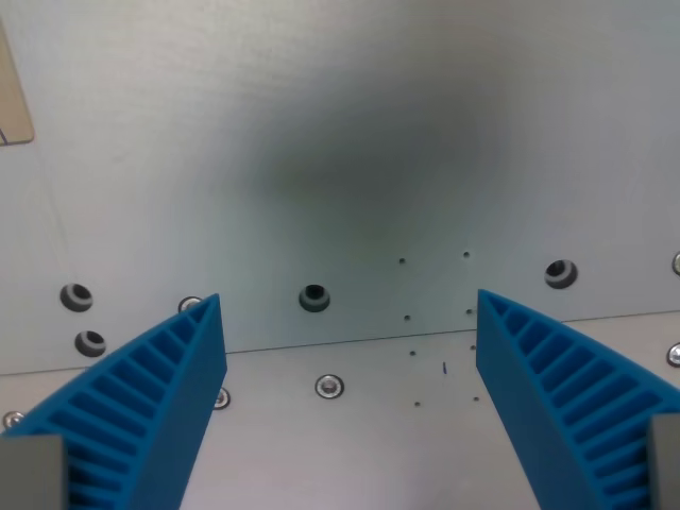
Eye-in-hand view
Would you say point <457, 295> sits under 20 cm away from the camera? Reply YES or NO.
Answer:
NO.
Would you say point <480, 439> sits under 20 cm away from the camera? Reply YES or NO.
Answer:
NO.
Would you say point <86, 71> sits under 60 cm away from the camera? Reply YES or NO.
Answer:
YES.
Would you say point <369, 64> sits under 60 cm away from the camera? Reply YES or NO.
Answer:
YES.
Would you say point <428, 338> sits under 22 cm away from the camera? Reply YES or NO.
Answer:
NO.
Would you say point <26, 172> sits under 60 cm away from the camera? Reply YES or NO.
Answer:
YES.
